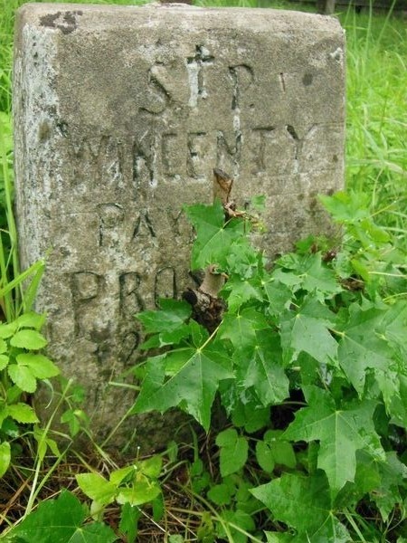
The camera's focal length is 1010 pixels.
From where the picture was taken, the engraved letter at (197, 73) is about 1.4 metres away.
